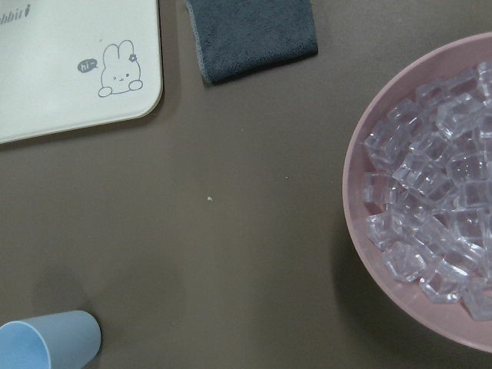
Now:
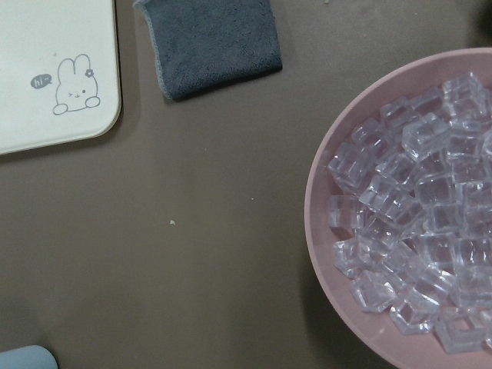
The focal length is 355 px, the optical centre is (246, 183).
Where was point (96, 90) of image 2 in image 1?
[139, 74]
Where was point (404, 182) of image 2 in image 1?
[437, 159]
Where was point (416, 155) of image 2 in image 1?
[450, 133]
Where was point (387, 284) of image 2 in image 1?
[417, 255]
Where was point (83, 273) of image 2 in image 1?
[125, 244]
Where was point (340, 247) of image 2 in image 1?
[372, 221]
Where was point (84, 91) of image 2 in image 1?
[127, 75]
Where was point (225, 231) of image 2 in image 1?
[260, 207]
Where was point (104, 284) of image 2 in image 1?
[145, 255]
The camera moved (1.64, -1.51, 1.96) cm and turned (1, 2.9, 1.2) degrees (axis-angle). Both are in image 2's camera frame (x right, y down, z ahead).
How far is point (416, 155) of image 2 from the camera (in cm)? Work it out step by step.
In image 1: (450, 133)
Lens distortion: small
Without the rotation = (450, 133) rotated by (-1, -2.9, -1.2) degrees = (425, 137)
Shift in y = 137 − 155 = -18 px
Pixels from centre = 137 − 183 = -46 px
Depth = (focal length × move down − pixels from centre × move ahead) ÷ shift = (355 × (-1.51) − (-46) × 1.96) ÷ (-18) = (-536.05 − (-90.16)) ÷ (-18) = -445.89 ÷ (-18) = 24.8 cm
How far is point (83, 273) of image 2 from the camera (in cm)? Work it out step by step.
In image 1: (125, 244)
Lens distortion: small
Without the rotation = (125, 244) rotated by (-1, -2.9, -1.2) degrees = (106, 254)
Shift in x = 106 − 83 = 23 px
Pixels from centre = 106 − 246 = -140 px
Depth = (focal length × move right − pixels from centre × move ahead) ÷ shift = (355 × 1.64 − (-140) × 1.96) ÷ 23 = (582.2 − (-274.4)) ÷ 23 = 856.6 ÷ 23 = 37.2 cm
